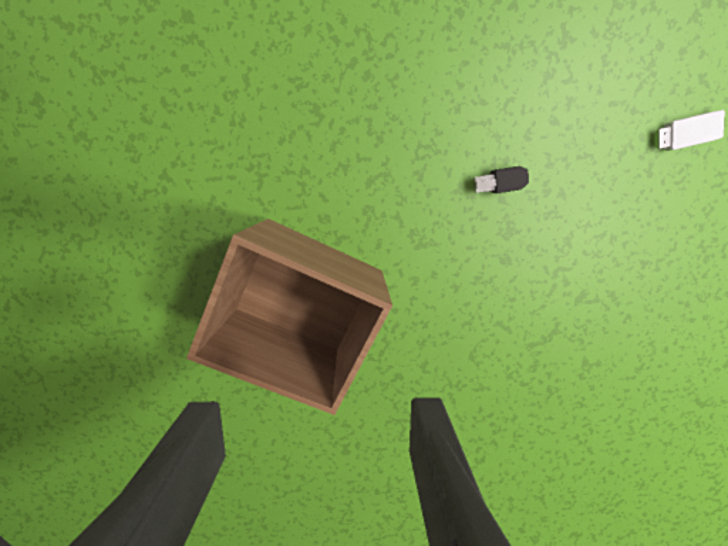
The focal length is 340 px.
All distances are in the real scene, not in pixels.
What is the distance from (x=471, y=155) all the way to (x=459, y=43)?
0.078 metres

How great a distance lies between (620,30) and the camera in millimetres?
245

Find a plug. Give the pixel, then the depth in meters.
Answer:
(502, 179), 0.258 meters

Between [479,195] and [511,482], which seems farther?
[511,482]

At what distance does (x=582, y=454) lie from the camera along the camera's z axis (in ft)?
1.138

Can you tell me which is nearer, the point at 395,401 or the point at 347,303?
the point at 347,303

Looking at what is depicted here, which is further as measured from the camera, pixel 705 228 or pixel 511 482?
pixel 511 482

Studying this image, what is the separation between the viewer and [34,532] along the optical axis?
353 mm

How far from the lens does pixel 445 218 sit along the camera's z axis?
0.278 m

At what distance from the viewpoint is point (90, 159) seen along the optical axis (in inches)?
10.15

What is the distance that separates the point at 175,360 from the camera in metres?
0.305

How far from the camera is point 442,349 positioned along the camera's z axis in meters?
0.310

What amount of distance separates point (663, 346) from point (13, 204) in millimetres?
569

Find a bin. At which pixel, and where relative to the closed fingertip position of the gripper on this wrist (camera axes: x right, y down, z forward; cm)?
(292, 316), offset (-4.9, -0.5, 20.0)

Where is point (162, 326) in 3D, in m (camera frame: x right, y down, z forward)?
(-0.176, 0.047, 0.296)

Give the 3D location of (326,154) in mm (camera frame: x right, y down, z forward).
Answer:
(-29, -92, 262)

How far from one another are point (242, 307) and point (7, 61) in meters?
0.237

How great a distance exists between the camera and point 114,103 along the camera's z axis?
248mm

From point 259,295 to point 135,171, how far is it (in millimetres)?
133
